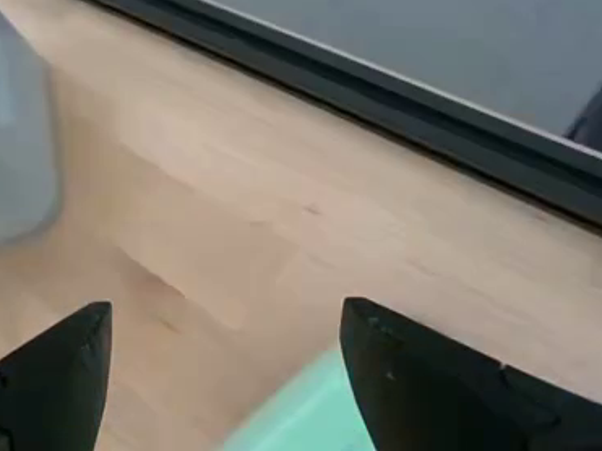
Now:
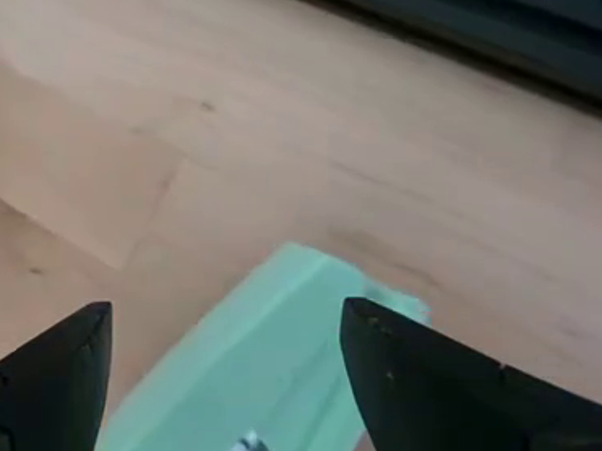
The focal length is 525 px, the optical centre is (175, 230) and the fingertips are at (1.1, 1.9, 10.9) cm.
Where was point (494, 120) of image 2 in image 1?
[539, 242]
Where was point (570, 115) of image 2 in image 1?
out of view
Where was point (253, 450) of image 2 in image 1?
out of view
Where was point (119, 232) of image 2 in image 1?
[237, 300]
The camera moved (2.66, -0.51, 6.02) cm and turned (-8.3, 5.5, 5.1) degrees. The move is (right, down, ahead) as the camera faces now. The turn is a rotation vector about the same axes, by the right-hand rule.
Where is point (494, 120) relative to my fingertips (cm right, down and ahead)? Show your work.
In image 1: (539, 242)
Lens distortion: small, but there's too little parallax to triangulate reliably
Estimated depth ≈ 15.7 cm
Right of the camera = (x - centre x) · depth / focal length = (494 - 175) · 15.7 / 525 = 9.5 cm
Down from the camera = (y - centre y) · depth / focal length = (120 - 230) · 15.7 / 525 = -3.3 cm
From the fingertips = (right, down, depth) - fingertips = (9.5, -3.3, 15.7) - (1.1, 1.9, 10.9) = (8.4, -5.2, 4.8) cm
Between the fingers? no
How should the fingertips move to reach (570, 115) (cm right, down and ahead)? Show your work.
In image 1: out of view, so can't triangulate
Estimated depth ≈ 15.2 cm
Right of the camera ≈ 11.6 cm
Down from the camera ≈ -3.4 cm
From the fingertips = (right, down, depth) - fingertips = (11.6, -3.4, 15.2) - (1.1, 1.9, 10.9) = (10.5, -5.3, 4.3) cm
Between the fingers? no
